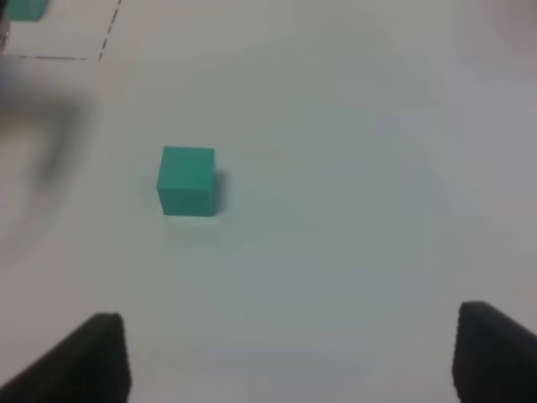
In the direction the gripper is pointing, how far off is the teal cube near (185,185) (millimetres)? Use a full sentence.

Depth-wise, along the approach, the teal cube near (185,185) lies in front of the fingers by 253 mm.

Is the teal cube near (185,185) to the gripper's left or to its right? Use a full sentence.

With the gripper as reference, the teal cube near (185,185) sits to the left.

